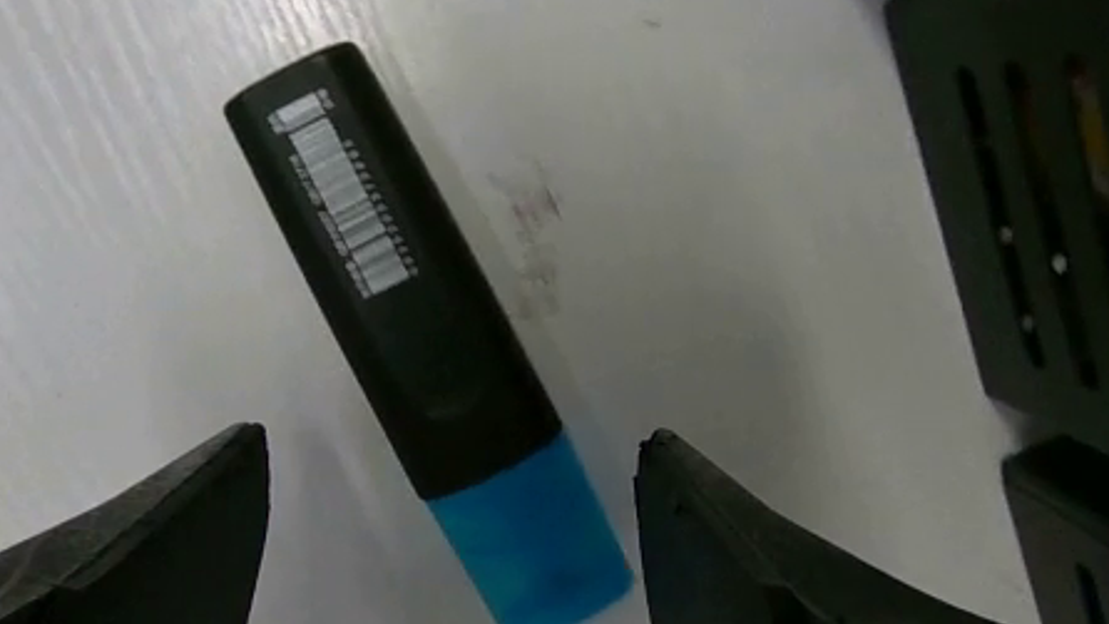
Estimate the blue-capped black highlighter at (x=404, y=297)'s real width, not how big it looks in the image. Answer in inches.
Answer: 1.0 inches wide.
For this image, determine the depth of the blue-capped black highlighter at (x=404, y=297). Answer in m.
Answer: 0.156 metres, roughly.
